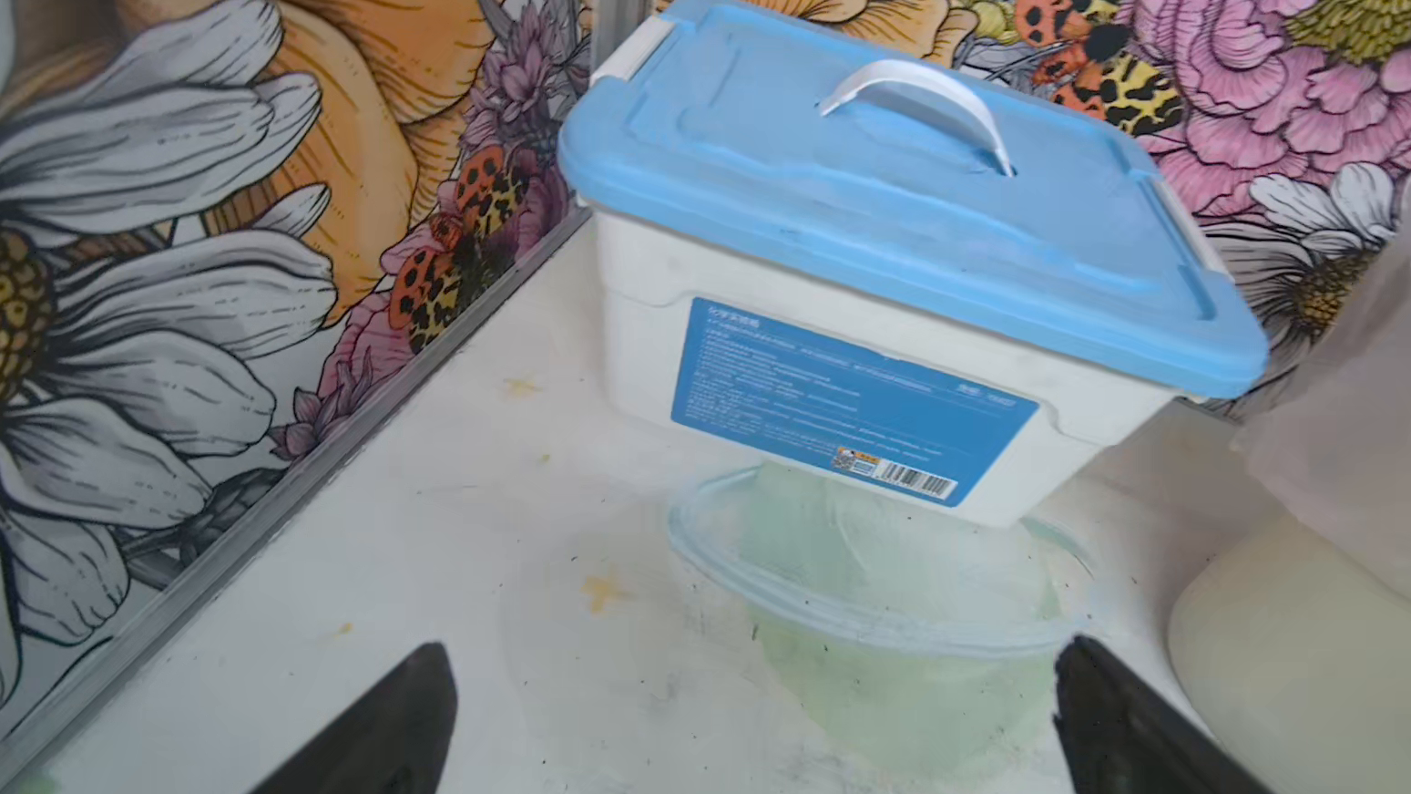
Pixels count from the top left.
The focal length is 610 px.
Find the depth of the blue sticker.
33 centimetres
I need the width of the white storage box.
30 centimetres
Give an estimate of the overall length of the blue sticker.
18 centimetres
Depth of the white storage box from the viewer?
25 centimetres
